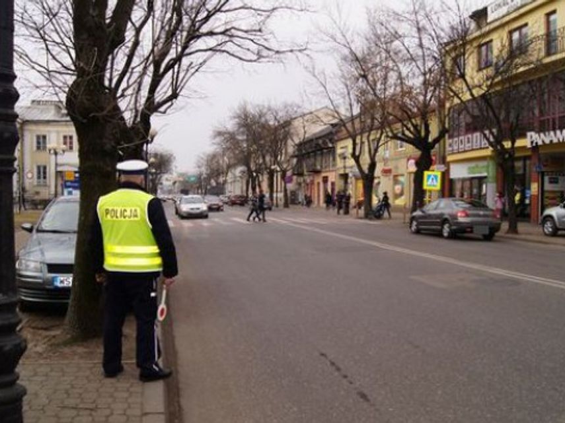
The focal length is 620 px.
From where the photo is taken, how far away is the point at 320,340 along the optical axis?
683cm

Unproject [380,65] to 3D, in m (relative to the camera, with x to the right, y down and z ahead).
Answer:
(4.84, -7.22, 30.37)

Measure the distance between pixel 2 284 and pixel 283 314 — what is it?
5.00 metres

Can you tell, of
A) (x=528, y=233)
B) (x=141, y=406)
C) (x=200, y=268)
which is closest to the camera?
(x=141, y=406)

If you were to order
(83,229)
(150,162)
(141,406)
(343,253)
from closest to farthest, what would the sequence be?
(141,406)
(83,229)
(343,253)
(150,162)

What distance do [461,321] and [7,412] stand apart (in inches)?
215

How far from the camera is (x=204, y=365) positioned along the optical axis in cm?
607

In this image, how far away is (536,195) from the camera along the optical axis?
28782 millimetres

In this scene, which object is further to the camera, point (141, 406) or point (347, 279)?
point (347, 279)

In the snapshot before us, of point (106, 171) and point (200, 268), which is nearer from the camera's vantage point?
point (106, 171)

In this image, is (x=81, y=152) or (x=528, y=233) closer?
(x=81, y=152)

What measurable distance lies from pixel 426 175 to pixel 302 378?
85.2 ft

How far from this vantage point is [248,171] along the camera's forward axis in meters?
75.3

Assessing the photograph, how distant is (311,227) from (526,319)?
800 inches

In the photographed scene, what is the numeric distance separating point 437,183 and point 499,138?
729cm

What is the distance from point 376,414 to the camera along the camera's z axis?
458cm

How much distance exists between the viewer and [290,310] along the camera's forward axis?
8499mm

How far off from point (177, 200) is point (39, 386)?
41.2 m

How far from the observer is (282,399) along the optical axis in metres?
4.98

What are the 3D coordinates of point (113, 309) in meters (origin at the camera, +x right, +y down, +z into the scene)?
(-1.47, 0.85, 5.38)

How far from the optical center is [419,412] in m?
4.58

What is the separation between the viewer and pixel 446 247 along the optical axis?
17901 mm

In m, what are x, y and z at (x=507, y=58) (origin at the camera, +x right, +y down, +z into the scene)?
(8.03, -5.48, 21.89)
